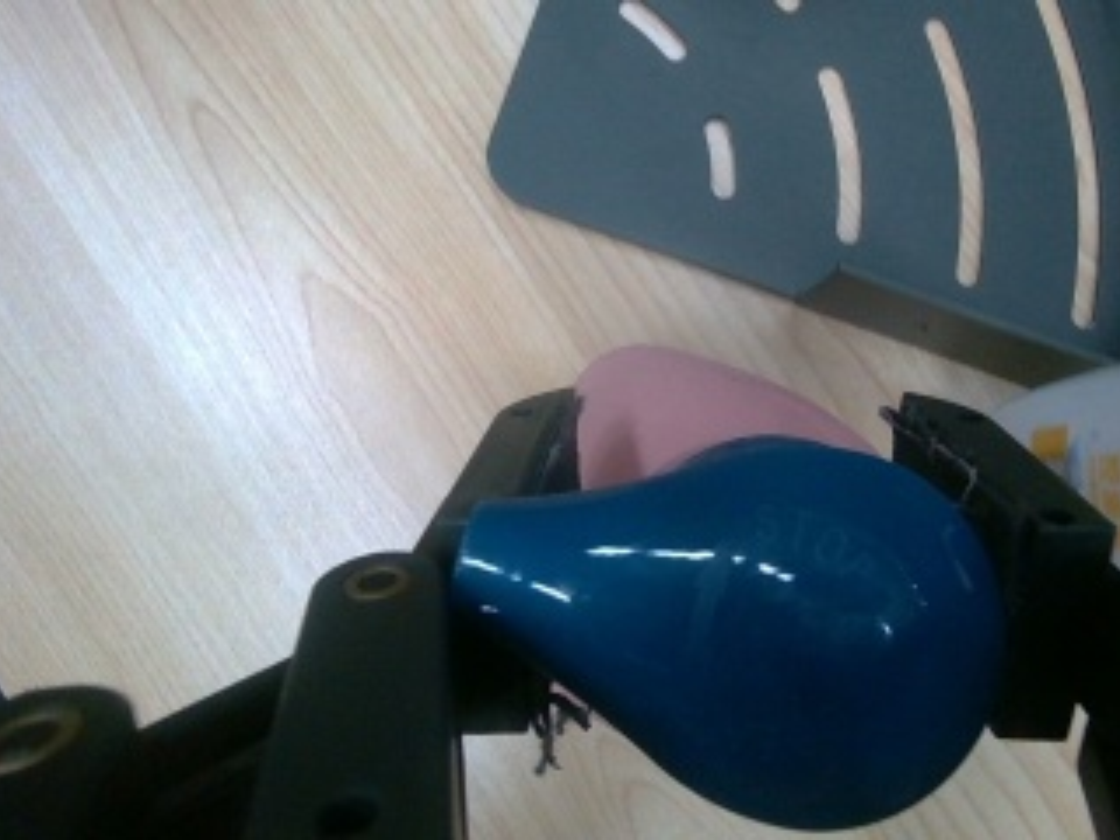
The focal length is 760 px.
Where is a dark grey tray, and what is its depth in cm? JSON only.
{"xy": [596, 155], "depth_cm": 22.7}
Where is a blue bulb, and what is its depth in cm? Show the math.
Location: (750, 596)
Edges: (620, 487), (963, 758)
Apparent size = sqrt((963 - 620)**2 + (758 - 487)**2) = 437 px
True size ~ 4.2 cm
Depth = focal length * true size / apparent size = 760 * 4.2 / 437 = 7.3 cm
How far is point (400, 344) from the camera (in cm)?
22.0
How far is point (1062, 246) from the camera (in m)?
0.243
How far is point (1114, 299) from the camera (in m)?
0.243
